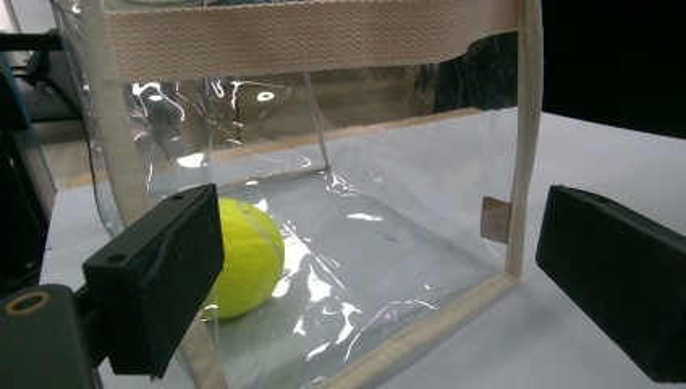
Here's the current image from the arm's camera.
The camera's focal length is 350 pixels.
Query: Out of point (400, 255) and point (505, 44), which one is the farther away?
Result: The more distant is point (400, 255).
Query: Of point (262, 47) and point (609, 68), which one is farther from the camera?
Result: Point (609, 68).
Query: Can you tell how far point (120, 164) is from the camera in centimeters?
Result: Approximately 12.3cm.
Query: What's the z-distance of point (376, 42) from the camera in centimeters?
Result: It's about 13.9cm away.
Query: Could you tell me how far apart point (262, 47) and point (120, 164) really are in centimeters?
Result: It comes to 6.6cm.
